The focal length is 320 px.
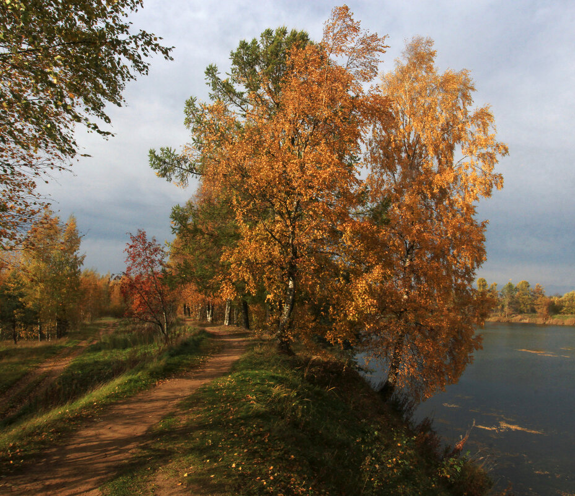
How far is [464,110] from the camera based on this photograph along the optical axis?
45.1 feet

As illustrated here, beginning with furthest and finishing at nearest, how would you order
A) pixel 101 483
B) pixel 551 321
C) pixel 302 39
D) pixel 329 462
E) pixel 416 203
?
pixel 551 321 > pixel 302 39 > pixel 416 203 > pixel 329 462 > pixel 101 483

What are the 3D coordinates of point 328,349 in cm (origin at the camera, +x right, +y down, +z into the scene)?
(199, 498, 1587)

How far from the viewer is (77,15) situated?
20.5ft

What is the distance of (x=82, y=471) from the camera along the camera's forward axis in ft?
16.5

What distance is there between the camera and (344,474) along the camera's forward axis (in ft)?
22.5

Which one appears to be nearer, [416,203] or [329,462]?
[329,462]

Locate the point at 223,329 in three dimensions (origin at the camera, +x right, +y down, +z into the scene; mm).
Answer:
(-4455, 5639, 22500)

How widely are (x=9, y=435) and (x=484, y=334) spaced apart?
59.2 metres

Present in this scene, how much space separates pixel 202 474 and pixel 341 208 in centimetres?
742

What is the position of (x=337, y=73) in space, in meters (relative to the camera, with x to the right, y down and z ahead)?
(1.67, -5.78, 10.72)

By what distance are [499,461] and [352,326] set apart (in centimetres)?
817

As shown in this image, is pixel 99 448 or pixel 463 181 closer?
pixel 99 448

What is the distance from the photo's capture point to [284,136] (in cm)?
1123

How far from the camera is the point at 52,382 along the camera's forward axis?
11.1m

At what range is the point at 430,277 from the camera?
11.8 metres

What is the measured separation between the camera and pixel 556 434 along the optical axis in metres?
15.5

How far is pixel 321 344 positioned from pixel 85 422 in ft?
36.2

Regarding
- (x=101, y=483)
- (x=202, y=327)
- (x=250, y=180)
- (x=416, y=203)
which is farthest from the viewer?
(x=202, y=327)

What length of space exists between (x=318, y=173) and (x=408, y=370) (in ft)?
26.0

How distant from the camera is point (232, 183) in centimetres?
1160

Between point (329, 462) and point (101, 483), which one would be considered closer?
point (101, 483)

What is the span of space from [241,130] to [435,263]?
9.47 meters
